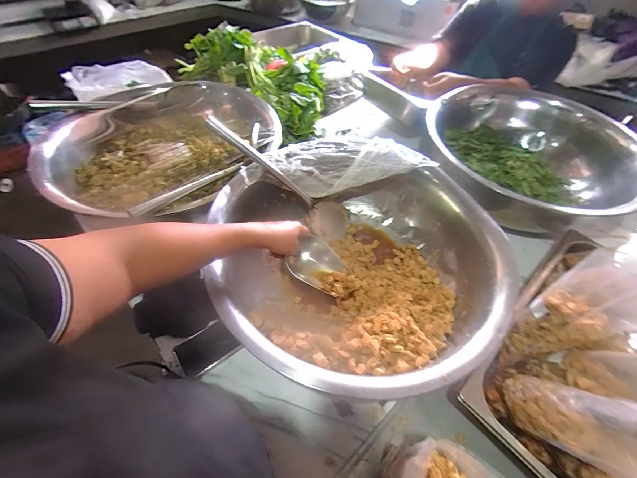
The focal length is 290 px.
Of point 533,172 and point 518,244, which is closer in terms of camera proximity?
point 518,244

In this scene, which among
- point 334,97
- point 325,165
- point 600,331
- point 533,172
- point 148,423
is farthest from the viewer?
point 334,97

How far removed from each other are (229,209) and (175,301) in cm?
26.1

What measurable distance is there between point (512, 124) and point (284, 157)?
0.700 m

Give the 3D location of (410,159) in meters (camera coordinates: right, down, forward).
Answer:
(0.218, -0.190, 0.695)

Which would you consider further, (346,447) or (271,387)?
(271,387)

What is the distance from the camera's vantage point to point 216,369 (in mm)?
548

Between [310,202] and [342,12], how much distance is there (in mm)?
2027

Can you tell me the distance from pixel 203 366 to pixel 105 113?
71.8 centimetres

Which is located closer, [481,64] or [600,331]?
[600,331]

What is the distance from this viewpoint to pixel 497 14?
1086mm

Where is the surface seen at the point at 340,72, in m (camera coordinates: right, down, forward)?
(0.087, -0.661, 1.157)

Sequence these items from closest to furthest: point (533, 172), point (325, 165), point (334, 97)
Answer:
point (325, 165) → point (533, 172) → point (334, 97)

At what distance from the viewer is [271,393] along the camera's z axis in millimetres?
525

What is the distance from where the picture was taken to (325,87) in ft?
3.522

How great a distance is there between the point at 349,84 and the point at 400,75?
0.212m

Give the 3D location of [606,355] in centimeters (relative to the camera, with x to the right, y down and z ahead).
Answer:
(41.4, 16.7, 42.1)

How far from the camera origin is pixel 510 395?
0.460m

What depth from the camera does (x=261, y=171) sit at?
2.119ft

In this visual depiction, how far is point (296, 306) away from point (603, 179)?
85.6 cm

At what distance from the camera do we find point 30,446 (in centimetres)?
15.1

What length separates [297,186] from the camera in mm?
686

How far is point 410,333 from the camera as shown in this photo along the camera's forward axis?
1.635 feet
